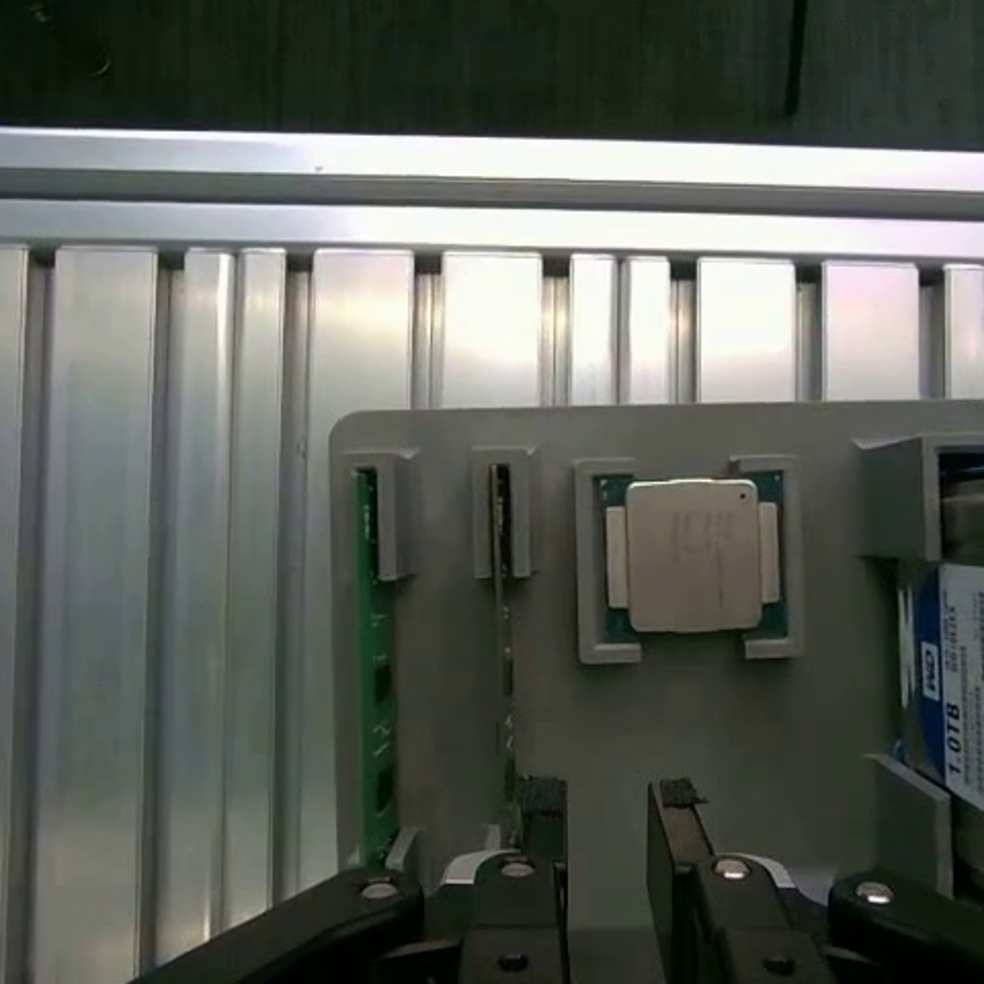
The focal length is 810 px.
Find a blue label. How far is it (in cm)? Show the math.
Position in the image: (931, 593)
Edges: (927, 579), (931, 761)
Apparent span = sqrt((931 - 927)^2 + (761 - 579)^2) = 182 px
Physical span ≈ 5.0 cm
Distance from the camera = focal length * physical span / apparent span = 810 * 5.0 / 182 = 22.3 cm
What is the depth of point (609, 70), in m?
1.11
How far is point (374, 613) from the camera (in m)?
0.22
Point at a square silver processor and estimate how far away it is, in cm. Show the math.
Position in the image: (689, 527)
Edges: (692, 480), (692, 632)
Apparent span = 632 - 480 = 152 px
Physical span ≈ 4.3 cm
Distance from the camera = focal length * physical span / apparent span = 810 * 4.3 / 152 = 22.9 cm
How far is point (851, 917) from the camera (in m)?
0.10
